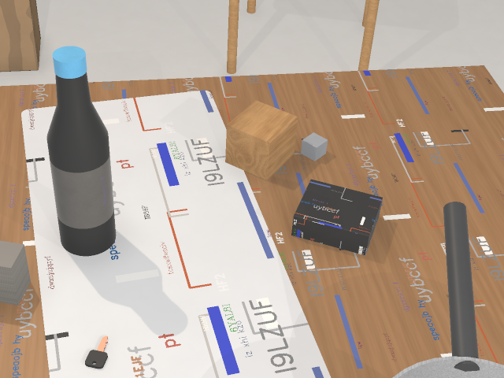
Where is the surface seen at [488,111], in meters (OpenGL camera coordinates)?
(0.327, 0.107, -1.138)

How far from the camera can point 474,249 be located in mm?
923

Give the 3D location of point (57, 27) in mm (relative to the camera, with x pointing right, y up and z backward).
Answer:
(-607, 506, -2572)

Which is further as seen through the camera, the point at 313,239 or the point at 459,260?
the point at 313,239

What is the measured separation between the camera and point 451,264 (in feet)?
2.45

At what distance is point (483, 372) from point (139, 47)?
77.95 inches

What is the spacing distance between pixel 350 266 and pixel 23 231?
1.185 feet

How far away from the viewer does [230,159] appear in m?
1.01

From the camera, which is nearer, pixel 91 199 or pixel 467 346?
pixel 467 346

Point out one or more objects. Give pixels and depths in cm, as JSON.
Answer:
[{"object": "bottle", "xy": [79, 161], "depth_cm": 80.0}, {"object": "box", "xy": [337, 216], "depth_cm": 90.7}]

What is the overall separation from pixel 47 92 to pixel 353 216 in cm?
47.1

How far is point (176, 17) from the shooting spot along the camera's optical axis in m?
2.66

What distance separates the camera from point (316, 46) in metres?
2.56

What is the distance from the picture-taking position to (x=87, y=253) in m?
0.88

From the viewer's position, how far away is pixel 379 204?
92.7cm

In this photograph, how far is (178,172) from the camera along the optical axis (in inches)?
39.38

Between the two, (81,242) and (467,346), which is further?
(81,242)

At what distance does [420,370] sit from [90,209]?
14.53 inches
